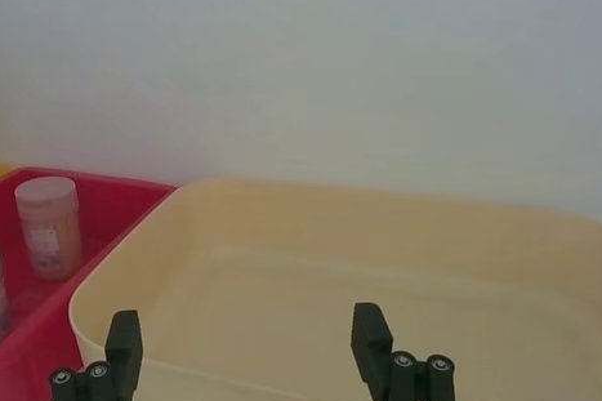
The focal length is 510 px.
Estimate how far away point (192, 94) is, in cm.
45.3
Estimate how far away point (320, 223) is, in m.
0.46
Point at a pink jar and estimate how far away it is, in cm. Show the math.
Position in the image: (48, 200)
Endpoints: (25, 233), (78, 222)
Size in pixels = √((78 - 25)² + (233 - 222)²) = 54 px
Real size ≈ 4.4 cm
Depth = focal length · real size / size in pixels = 510 · 4.4 / 54 = 41.6 cm
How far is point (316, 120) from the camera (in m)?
0.43
